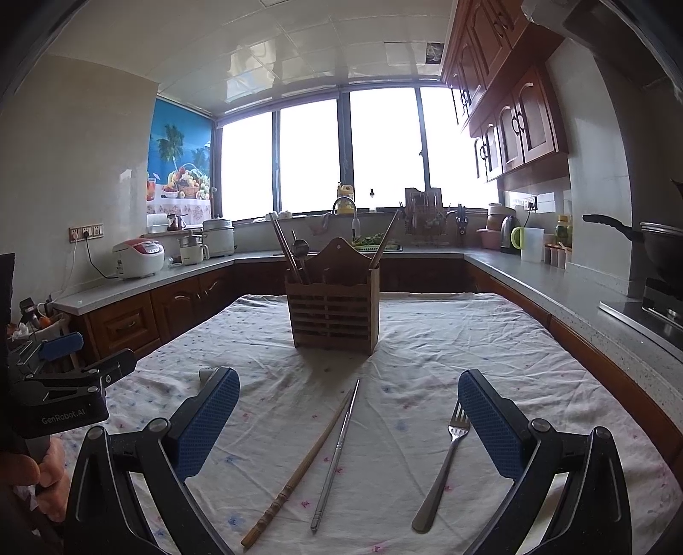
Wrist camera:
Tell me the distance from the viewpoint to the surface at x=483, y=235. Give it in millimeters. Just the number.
1597
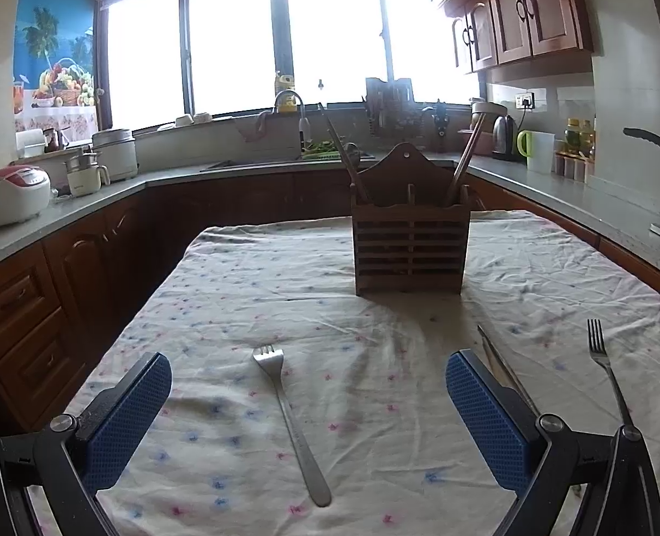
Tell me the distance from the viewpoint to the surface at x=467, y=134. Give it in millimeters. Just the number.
1641
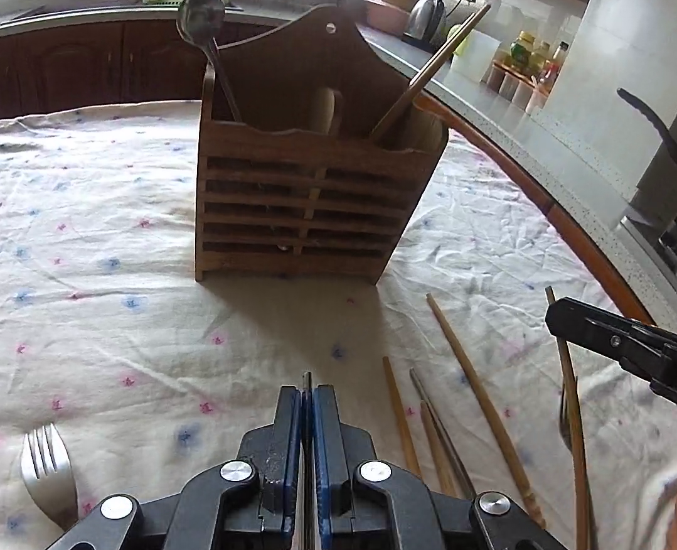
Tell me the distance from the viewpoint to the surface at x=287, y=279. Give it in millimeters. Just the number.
279
